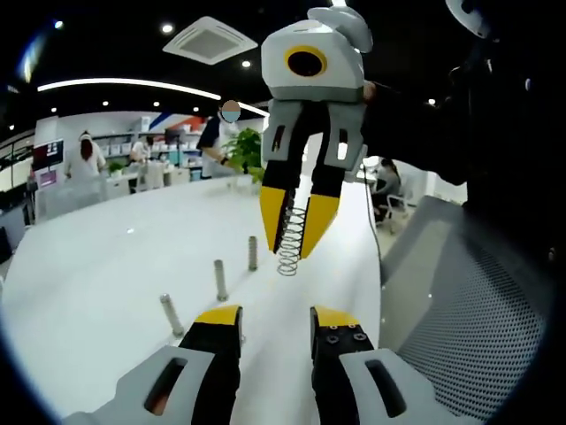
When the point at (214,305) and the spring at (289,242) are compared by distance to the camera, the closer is the spring at (289,242).
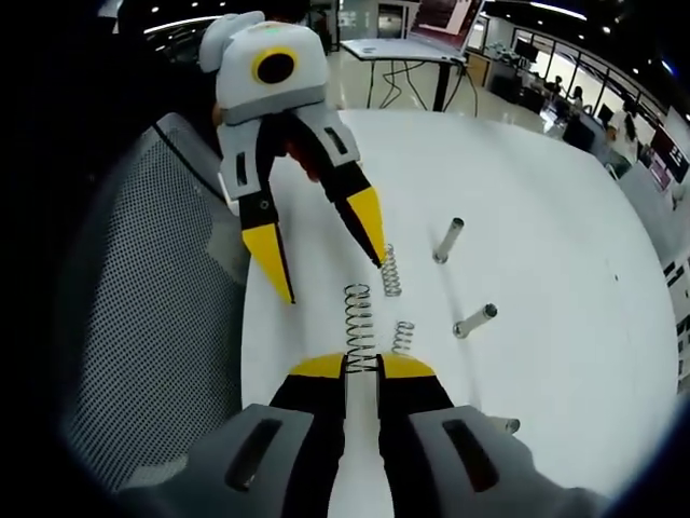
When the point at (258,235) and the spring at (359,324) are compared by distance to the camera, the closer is the point at (258,235).
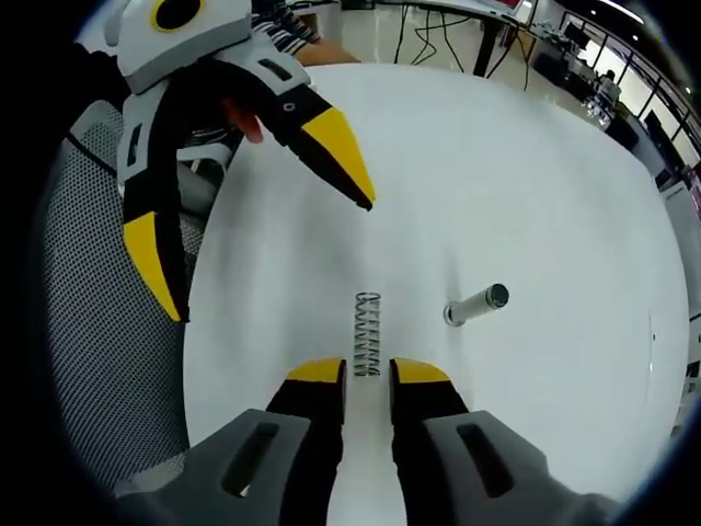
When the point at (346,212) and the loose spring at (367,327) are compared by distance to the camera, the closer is the loose spring at (367,327).
